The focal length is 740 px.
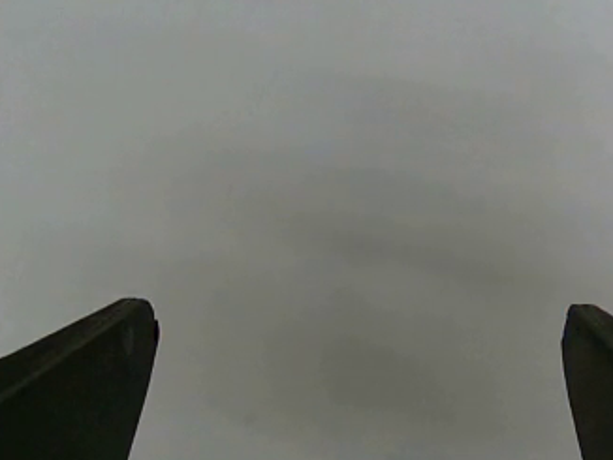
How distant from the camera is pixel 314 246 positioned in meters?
0.33

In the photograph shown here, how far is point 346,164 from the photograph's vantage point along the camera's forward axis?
0.31m

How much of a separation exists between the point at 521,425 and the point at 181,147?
7.67 inches

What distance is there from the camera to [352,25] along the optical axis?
0.977ft

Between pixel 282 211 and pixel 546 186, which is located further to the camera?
pixel 282 211

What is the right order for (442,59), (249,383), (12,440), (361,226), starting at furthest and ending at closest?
(249,383), (361,226), (442,59), (12,440)

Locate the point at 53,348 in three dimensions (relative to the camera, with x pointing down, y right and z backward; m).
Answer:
(0.018, -0.039, -0.119)

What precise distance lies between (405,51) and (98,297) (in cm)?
18.3

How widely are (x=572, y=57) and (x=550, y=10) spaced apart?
20mm

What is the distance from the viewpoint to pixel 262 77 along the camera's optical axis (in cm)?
31.3

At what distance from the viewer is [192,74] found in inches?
12.59

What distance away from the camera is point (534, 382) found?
0.32 meters

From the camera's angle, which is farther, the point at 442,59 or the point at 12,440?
the point at 442,59

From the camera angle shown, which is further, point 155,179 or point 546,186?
point 155,179

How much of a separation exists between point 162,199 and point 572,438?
212mm

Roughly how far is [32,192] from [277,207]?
117 mm

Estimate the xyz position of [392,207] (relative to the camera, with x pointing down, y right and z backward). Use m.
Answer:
(-0.010, 0.037, -0.312)

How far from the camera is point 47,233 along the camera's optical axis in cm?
35.7

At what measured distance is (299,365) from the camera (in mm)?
342

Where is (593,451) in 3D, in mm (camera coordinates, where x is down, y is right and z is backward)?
(39, 50, -124)

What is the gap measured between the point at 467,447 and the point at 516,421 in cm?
2.6

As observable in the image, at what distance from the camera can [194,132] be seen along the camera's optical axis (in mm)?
326

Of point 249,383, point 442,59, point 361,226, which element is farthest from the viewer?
point 249,383
